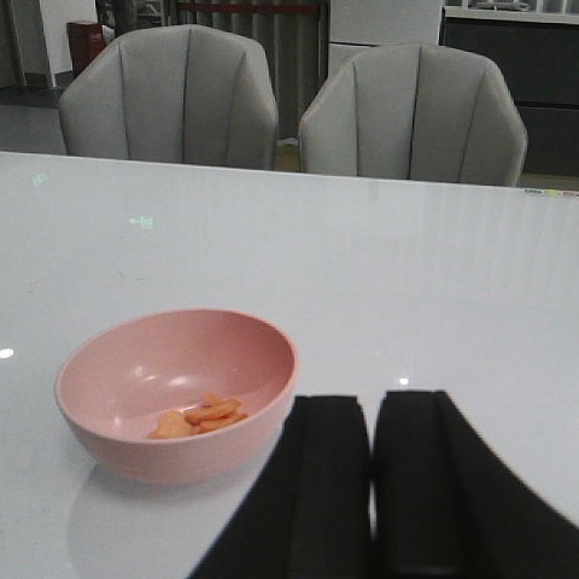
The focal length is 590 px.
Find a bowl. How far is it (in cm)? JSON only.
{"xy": [174, 393], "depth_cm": 37.8}
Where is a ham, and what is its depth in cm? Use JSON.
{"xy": [200, 417], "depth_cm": 35.8}
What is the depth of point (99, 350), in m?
0.355
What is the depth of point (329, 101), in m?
1.258
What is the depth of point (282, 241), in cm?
66.8
